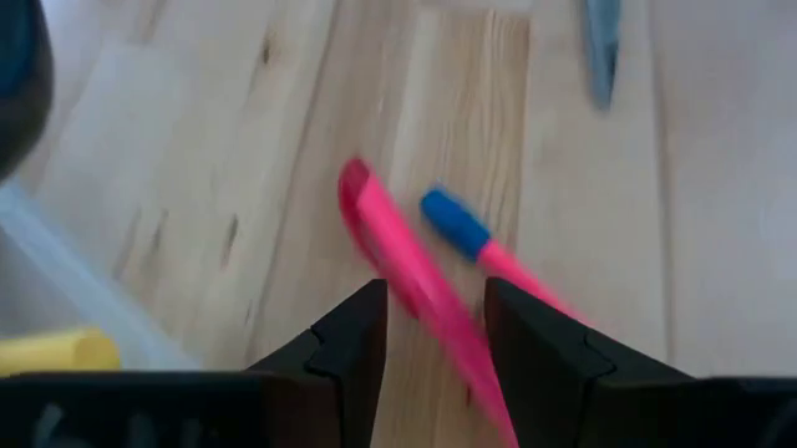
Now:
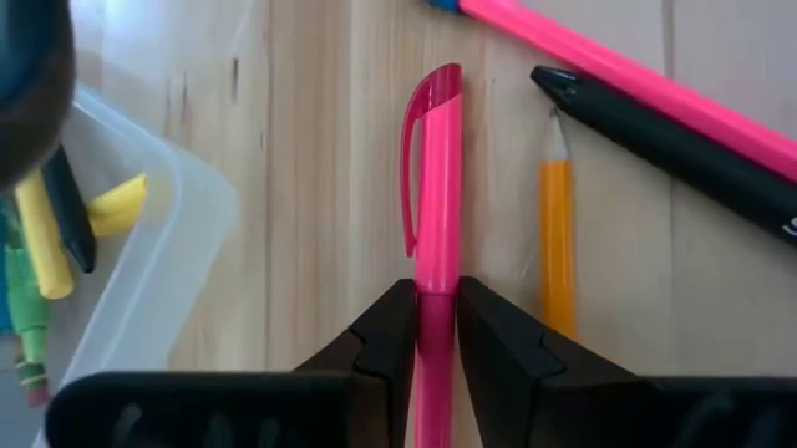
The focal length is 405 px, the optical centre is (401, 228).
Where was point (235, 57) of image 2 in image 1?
[237, 217]
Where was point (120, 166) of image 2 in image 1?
[33, 299]
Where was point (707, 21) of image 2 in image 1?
[695, 333]
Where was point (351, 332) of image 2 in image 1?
on the gripper
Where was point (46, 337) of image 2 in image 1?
out of view
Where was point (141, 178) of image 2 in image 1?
[74, 338]
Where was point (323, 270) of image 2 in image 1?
out of view
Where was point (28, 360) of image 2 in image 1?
out of view
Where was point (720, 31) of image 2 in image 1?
[704, 345]
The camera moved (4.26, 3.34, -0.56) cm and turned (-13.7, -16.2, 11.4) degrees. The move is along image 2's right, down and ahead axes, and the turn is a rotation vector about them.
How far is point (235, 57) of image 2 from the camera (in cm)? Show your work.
Match in image 1: (237, 217)
Lens distortion: small
With the camera's turn undone = (237, 217) rotated by (13.7, 16.2, -11.4) degrees = (348, 143)
Parallax in x = 348 - 235 = 113 px
Pixels from centre = 348 - 401 = -53 px
Depth = (focal length × move right - pixels from centre × move ahead) / parallax = (405 × 4.26 - (-53) × (-0.56)) / 113 = (1725.3 - 29.68) / 113 = 1695.62 / 113 = 15.0 cm
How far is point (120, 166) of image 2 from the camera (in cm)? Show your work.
Match in image 1: (33, 299)
Lens distortion: small
With the camera's turn undone = (33, 299) rotated by (13.7, 16.2, -11.4) degrees = (217, 245)
Parallax in x = 217 - 120 = 97 px
Pixels from centre = 217 - 401 = -184 px
Depth = (focal length × move right - pixels from centre × move ahead) / parallax = (405 × 4.26 - (-184) × (-0.56)) / 97 = (1725.3 - 103.04) / 97 = 1622.26 / 97 = 16.7 cm
